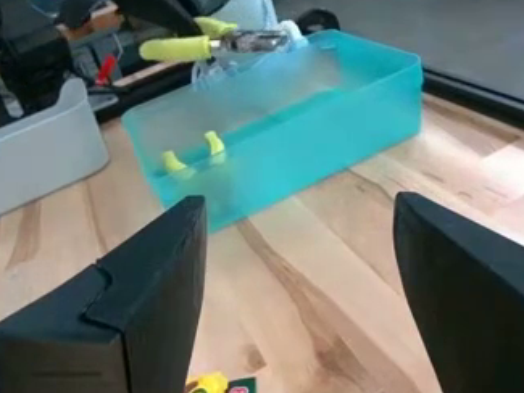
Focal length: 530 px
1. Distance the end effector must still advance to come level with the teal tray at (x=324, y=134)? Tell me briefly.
0.307 m in the pointing direction.
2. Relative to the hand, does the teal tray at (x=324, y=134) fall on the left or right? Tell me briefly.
I'm going with right.
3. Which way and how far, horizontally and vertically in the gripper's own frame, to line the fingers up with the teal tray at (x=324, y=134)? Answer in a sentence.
It's 0.042 m to the right and 0.096 m down in the gripper's frame.
